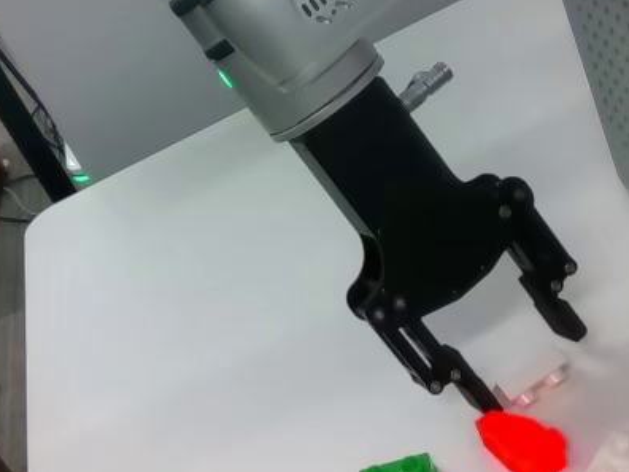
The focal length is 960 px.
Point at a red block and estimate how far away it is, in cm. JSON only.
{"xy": [526, 447], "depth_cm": 38.9}
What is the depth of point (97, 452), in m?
0.51
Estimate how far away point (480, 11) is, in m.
0.74
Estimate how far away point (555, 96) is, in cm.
60.5
